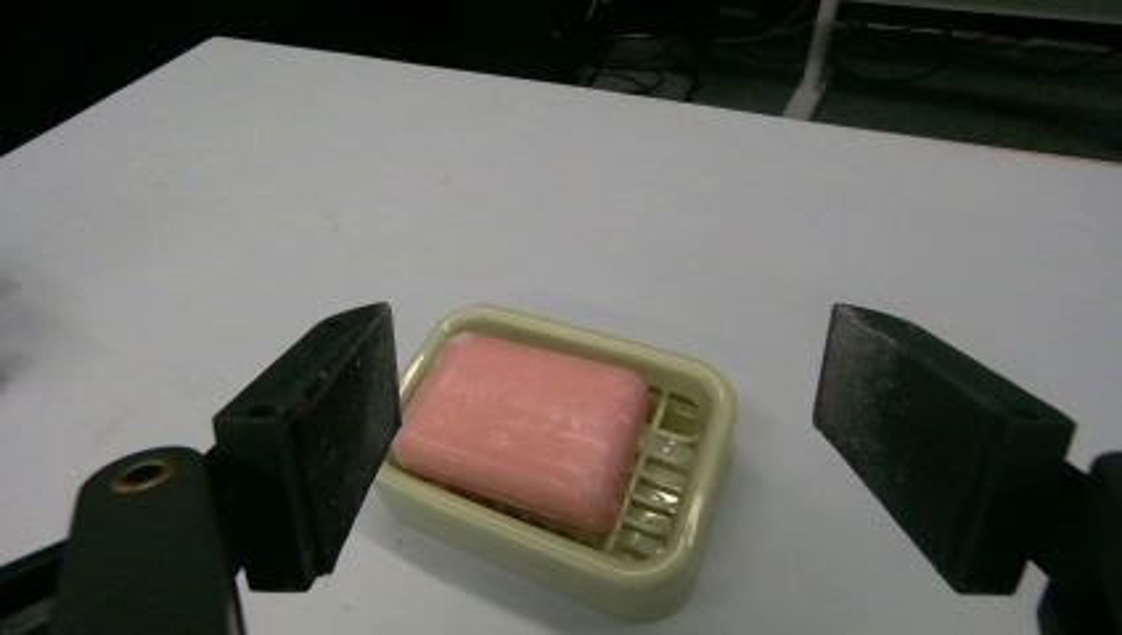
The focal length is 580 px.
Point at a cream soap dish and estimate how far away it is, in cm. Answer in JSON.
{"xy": [689, 398], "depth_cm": 21.0}
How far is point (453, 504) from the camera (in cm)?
18.4
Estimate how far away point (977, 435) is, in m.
0.07
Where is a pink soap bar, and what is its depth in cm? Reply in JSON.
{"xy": [525, 427], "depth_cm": 18.8}
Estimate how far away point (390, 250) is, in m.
0.32
